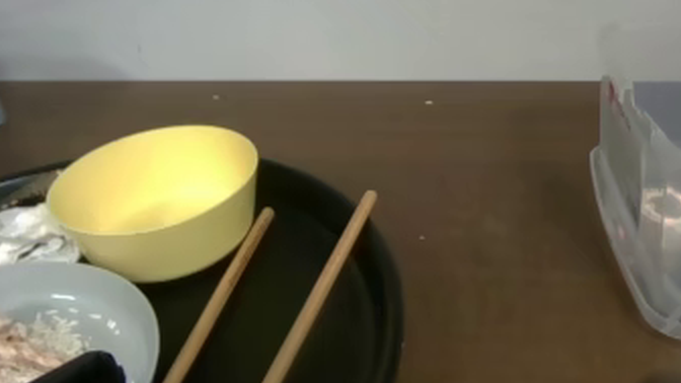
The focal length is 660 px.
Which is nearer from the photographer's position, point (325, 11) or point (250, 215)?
point (250, 215)

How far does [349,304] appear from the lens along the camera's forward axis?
36.4 cm

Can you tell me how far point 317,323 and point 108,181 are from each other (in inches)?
6.97

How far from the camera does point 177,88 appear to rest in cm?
66.5

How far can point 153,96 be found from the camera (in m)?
0.65

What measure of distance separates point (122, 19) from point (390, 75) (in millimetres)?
264

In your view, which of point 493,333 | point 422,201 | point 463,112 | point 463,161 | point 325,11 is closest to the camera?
point 493,333

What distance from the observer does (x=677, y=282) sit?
1.007ft

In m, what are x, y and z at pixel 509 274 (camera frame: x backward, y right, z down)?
(-0.375, 0.098, 0.048)

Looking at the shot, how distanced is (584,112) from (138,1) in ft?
1.40

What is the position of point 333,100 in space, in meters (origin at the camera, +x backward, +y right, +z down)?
(-0.606, -0.005, -0.084)

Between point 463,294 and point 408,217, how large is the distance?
8.4cm

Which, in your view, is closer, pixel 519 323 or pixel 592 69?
pixel 519 323

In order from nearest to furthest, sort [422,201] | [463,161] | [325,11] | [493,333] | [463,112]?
1. [493,333]
2. [422,201]
3. [463,161]
4. [463,112]
5. [325,11]

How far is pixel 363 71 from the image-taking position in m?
0.63

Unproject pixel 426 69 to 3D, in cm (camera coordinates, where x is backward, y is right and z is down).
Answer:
(-61.7, 8.3, -11.6)

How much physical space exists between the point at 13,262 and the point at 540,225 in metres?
0.31

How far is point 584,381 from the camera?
30.4cm

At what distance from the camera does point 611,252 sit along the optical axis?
37.9 cm

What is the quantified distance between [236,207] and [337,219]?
61 millimetres

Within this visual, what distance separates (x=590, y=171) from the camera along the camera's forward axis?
455 millimetres

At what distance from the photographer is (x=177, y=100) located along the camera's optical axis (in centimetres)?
64.0

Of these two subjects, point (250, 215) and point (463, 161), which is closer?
point (250, 215)
